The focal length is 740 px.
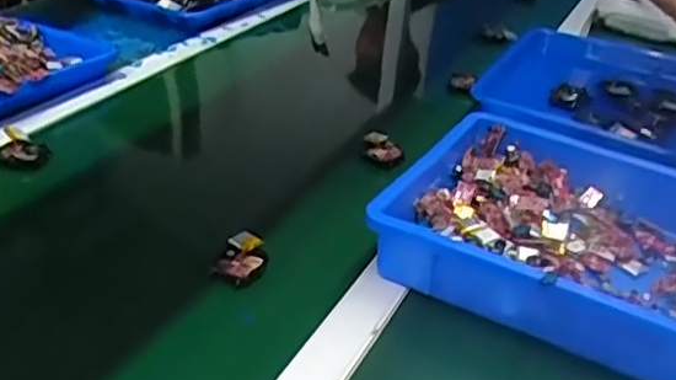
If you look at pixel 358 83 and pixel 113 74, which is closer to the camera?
pixel 113 74

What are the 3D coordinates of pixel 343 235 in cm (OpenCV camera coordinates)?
(0.6, 4.5, 74.1)

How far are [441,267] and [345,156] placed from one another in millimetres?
233

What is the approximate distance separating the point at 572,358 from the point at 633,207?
0.231 m

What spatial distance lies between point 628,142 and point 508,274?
0.354 m

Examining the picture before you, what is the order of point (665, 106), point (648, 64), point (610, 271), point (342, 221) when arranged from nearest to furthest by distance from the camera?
point (610, 271) → point (342, 221) → point (665, 106) → point (648, 64)

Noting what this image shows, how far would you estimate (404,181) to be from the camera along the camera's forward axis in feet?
2.189

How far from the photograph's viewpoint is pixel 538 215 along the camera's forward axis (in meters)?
0.655

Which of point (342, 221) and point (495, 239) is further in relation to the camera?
point (342, 221)

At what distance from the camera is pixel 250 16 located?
108.9 centimetres

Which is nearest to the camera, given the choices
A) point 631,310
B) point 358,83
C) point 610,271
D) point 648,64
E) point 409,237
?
point 631,310

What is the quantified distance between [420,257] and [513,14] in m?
0.569

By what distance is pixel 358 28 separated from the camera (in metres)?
1.791

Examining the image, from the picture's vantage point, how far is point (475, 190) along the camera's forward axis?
2.213 ft

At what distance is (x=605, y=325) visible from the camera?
19.79 inches

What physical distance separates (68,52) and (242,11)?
0.276 metres

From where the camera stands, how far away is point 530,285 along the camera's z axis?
0.515 metres

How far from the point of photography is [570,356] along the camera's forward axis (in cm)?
53.0

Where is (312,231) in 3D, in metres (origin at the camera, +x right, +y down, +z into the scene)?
(-0.025, 0.041, 0.736)

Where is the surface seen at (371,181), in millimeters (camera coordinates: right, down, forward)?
(34, -9, 757)

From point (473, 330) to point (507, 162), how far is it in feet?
0.665

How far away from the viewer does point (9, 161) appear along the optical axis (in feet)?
2.337

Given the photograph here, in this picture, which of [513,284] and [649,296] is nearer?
[513,284]
